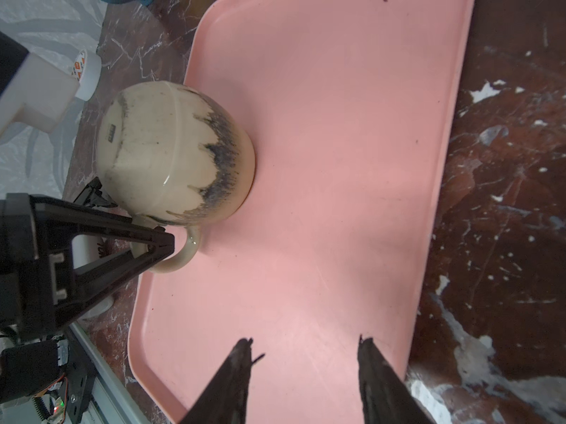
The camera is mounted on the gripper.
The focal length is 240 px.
Q: how far is the cream ceramic mug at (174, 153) off the gripper centerline, left or right?
(1) 78 millimeters left
(2) 78 millimeters right
A: 1
Q: How far does the TCP still need to travel forward to reach the level of the cream ceramic mug?
(1) 90 millimeters
(2) 144 millimeters
A: 1
Q: The cream ceramic mug: how far above or below the gripper axis, as the wrist camera sees it?
(1) 51 millimeters down
(2) 51 millimeters up
A: 2
